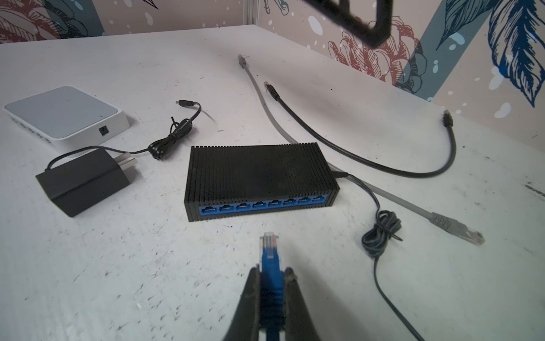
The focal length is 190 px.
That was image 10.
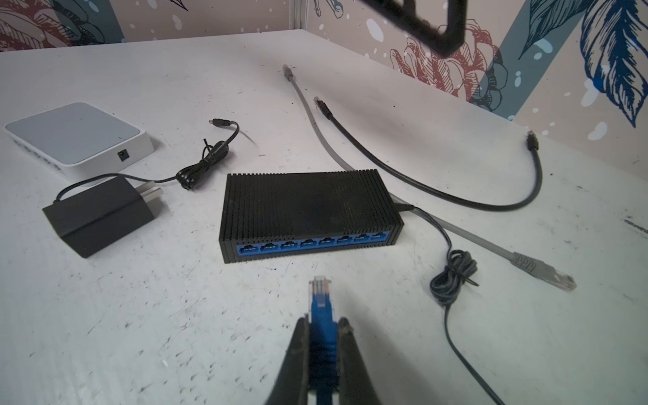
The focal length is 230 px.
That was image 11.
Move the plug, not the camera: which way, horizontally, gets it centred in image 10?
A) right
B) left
A
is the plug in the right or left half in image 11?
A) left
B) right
A
